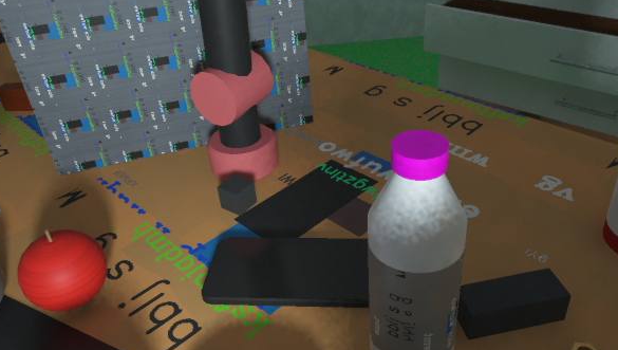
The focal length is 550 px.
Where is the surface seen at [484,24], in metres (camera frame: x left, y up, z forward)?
(-0.438, 0.375, 1.381)

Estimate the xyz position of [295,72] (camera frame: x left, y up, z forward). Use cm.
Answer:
(1.5, 11.3, 61.2)

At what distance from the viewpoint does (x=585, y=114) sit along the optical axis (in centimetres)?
140.5

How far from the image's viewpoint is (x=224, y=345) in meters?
0.39

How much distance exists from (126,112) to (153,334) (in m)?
0.26

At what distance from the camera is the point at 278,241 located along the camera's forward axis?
470mm

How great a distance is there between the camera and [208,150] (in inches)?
21.93

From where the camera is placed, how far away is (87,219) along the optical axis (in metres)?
0.53

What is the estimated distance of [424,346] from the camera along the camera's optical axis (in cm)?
33.9

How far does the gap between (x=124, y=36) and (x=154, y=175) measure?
14.3cm

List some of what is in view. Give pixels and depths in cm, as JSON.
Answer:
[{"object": "box", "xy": [144, 51], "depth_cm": 55.3}]

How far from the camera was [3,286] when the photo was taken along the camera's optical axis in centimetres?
45.1

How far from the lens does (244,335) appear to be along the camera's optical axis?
1.313 feet
